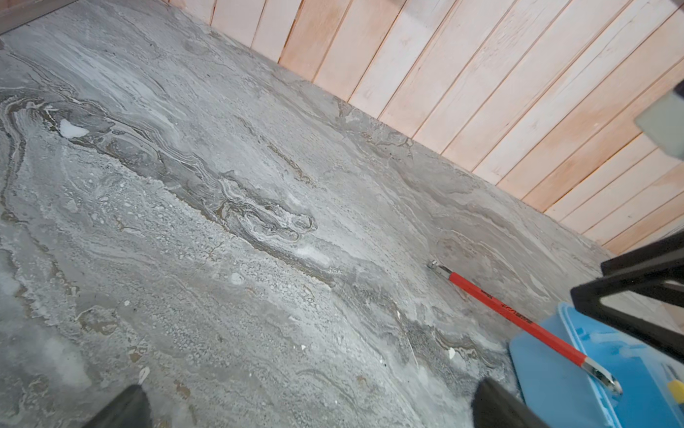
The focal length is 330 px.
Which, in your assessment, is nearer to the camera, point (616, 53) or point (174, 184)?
point (174, 184)

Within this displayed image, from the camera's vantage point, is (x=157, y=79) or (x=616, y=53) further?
(x=616, y=53)

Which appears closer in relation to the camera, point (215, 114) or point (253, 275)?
point (253, 275)

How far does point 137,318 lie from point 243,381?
0.259 feet

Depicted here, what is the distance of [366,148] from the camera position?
501mm

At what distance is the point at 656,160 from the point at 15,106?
951mm

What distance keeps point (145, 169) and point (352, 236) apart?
0.21 metres

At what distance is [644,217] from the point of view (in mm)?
763

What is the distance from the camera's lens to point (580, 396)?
0.29 meters

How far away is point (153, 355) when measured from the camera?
0.640 ft

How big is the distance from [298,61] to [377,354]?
45.5 centimetres

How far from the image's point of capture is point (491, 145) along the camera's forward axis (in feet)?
2.17

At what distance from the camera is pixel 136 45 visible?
365 millimetres

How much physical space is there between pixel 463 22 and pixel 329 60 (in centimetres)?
21.3

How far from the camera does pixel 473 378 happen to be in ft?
1.08

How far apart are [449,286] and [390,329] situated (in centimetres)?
11.9

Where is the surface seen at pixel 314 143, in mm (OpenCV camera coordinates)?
(-39, -87, 436)

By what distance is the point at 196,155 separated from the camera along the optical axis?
31.3 cm

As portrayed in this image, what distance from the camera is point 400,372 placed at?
11.31 inches

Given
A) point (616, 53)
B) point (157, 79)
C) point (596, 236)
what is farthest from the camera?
point (596, 236)

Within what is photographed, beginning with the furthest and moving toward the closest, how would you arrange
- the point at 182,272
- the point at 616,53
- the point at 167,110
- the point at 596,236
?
the point at 596,236
the point at 616,53
the point at 167,110
the point at 182,272

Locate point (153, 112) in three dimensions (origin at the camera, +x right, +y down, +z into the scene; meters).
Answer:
(-0.191, -0.096, 0.317)

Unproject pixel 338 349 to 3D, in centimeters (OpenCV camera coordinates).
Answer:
(-0.5, 10.1, 26.8)
